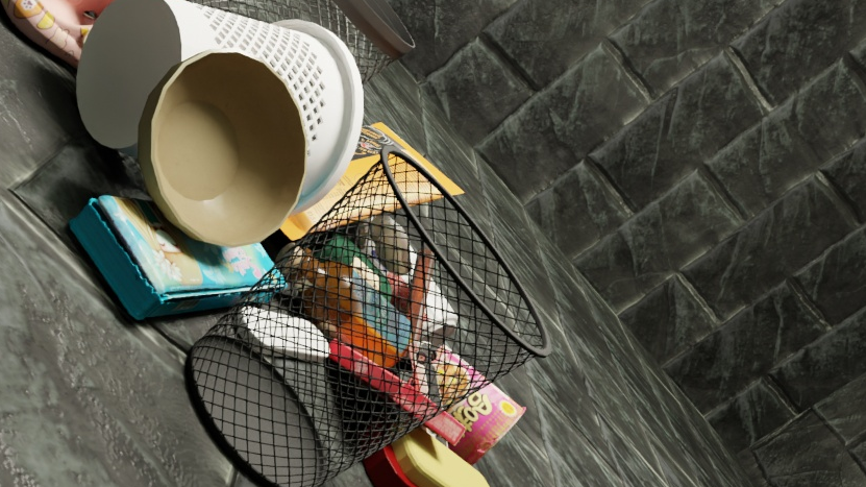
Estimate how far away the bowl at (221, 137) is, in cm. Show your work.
Endpoints: (221, 51), (221, 246)
Physical size ≈ 15.3 cm
Size in pixels = 246 - 51 = 195 px
Focal length ≈ 960 px
Depth = focal length * physical size / size in pixels = 960 * 15.3 / 195 = 75.3 cm
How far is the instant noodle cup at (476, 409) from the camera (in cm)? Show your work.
Endpoints: (438, 351), (521, 417)
Physical size ≈ 11.2 cm
Size in pixels = sqrt((521 - 438)^2 + (417 - 351)^2) = 106 px
Depth = focal length * physical size / size in pixels = 960 * 11.2 / 106 = 101.4 cm
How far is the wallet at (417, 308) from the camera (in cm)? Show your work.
Endpoints: (418, 252), (414, 369)
Physical size ≈ 12.6 cm
Size in pixels = sqrt((418 - 414)^2 + (369 - 252)^2) = 117 px
Depth = focal length * physical size / size in pixels = 960 * 12.6 / 117 = 103.4 cm
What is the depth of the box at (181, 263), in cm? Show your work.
Endpoints: (68, 222), (248, 291)
Physical size ≈ 15.7 cm
Size in pixels = sqrt((248 - 68)^2 + (291 - 222)^2) = 193 px
Depth = focal length * physical size / size in pixels = 960 * 15.7 / 193 = 78.1 cm
